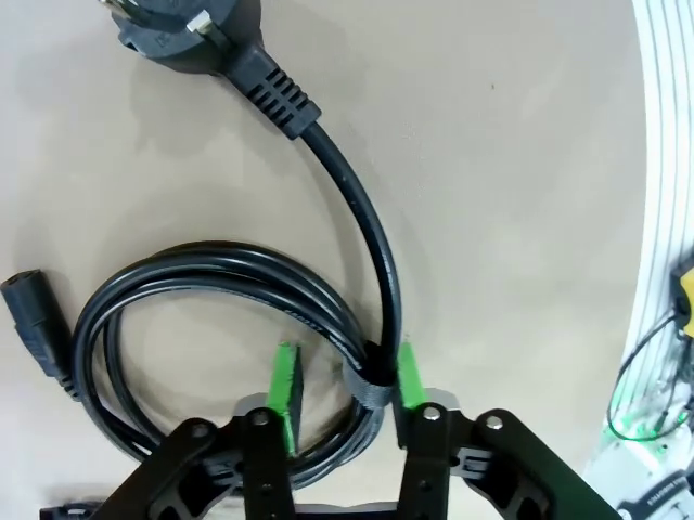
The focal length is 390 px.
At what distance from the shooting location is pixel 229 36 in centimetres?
8.1

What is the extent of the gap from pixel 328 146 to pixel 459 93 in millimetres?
51

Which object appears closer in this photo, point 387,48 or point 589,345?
point 387,48

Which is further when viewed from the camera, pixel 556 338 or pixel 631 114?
pixel 556 338

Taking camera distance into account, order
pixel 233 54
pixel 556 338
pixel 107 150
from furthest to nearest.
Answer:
pixel 556 338 > pixel 107 150 > pixel 233 54

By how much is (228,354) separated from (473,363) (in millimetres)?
105

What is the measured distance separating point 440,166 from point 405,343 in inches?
2.53

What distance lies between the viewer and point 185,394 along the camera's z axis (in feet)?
0.50

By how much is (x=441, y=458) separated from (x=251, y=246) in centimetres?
8.7

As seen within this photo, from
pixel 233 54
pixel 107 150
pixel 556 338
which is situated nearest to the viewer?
pixel 233 54

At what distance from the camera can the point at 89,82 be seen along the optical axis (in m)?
0.10

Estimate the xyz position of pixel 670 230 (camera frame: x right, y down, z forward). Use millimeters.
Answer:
(368, -43, 336)

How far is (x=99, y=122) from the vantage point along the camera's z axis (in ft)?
0.35

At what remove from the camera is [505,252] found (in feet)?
0.48

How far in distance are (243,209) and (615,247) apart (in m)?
0.16

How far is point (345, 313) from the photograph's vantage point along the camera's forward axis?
133 millimetres

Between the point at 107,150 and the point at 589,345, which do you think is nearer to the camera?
the point at 107,150

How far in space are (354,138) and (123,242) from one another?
8.7cm

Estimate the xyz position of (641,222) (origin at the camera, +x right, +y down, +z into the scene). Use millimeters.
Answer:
(141, -22, 150)

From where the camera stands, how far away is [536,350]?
0.17m

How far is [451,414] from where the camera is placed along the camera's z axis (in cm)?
10.3

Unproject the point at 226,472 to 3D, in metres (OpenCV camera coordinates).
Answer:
(-0.033, 0.056, 0.095)

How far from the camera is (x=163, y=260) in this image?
11.8 cm
